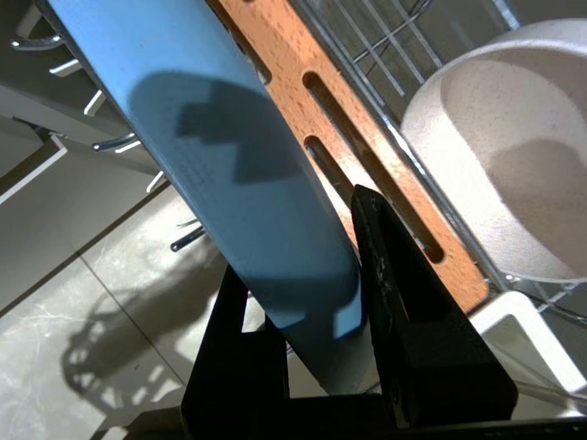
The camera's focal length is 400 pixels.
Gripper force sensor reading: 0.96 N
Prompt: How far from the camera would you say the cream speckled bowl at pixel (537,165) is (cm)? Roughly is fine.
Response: approx. 19 centimeters

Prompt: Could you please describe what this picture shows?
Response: A black gripper is around the end of a flat blue object, beside a slotted orange-brown board, a wire rack and a cream speckled bowl, above a pale tiled surface.

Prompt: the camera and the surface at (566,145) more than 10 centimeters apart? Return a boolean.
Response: true

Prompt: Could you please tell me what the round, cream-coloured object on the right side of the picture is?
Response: A speckled bowl

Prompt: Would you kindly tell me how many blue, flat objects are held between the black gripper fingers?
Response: There is one blue, flat object between the gripper fingers.

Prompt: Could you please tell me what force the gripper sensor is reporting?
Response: The gripper force sensor is reporting 0.96 N.

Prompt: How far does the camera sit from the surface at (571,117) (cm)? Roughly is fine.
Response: approx. 17 centimeters

